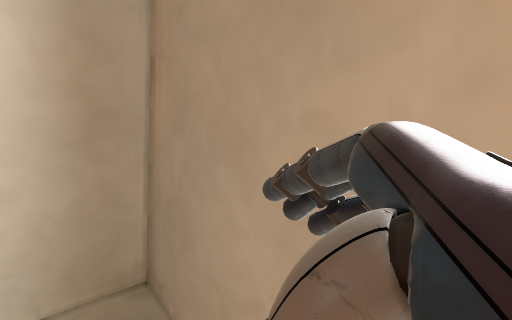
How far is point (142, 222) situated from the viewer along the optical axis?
11.779 ft

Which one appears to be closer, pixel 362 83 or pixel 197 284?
pixel 362 83

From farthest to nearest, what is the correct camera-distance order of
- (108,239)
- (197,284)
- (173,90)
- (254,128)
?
1. (108,239)
2. (197,284)
3. (173,90)
4. (254,128)

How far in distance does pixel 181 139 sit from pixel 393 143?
2.80 m

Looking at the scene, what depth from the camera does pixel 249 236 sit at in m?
2.35

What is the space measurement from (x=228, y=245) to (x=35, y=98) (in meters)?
1.61

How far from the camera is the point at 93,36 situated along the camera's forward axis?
270.8 centimetres

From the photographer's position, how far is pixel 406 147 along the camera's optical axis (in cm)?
9.1

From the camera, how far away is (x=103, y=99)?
2924 millimetres

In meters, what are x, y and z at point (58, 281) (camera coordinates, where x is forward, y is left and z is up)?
(3.302, 1.640, -1.009)

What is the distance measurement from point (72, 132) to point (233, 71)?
1.41m

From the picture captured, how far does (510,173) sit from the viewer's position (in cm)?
7.0

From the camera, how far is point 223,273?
2.67 m

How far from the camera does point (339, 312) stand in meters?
0.07

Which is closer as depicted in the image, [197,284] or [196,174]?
[196,174]

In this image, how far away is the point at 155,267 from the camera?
3646 millimetres

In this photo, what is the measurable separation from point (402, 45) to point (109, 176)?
2533mm

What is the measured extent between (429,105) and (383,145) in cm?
138.9

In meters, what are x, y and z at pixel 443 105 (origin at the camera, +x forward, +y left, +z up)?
(1.320, -0.622, 0.181)

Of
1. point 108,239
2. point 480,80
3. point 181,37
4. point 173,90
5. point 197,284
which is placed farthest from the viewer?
point 108,239

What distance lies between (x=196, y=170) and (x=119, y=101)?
852 millimetres

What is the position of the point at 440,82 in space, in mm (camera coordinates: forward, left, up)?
(1315, -610, 256)

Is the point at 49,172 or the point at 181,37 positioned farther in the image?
the point at 49,172
